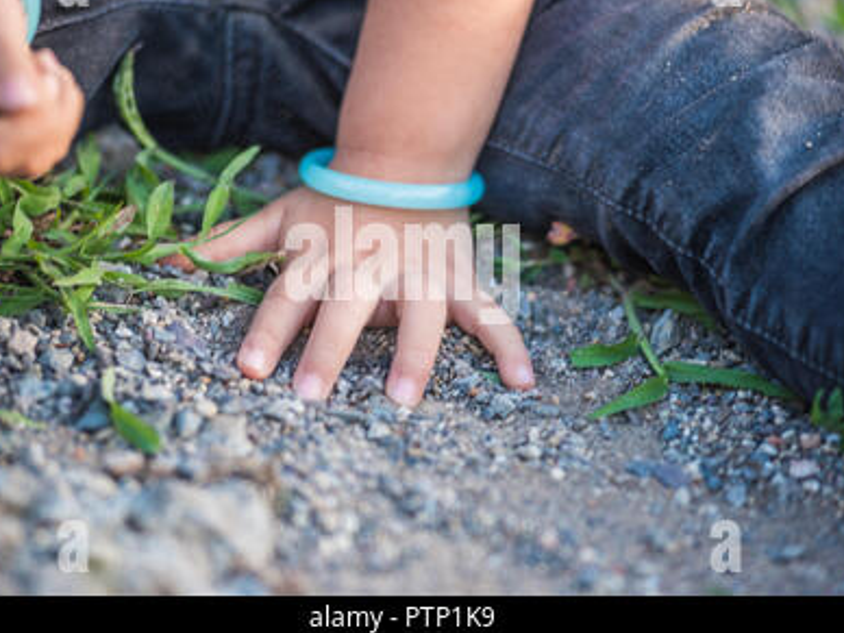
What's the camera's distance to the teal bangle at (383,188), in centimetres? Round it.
44 centimetres
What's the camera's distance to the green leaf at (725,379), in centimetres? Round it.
41 centimetres
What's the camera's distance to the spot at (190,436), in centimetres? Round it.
36 centimetres
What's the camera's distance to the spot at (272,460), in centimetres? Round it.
36 centimetres
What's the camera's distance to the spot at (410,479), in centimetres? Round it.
37 centimetres
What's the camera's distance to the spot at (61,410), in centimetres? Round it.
37 centimetres
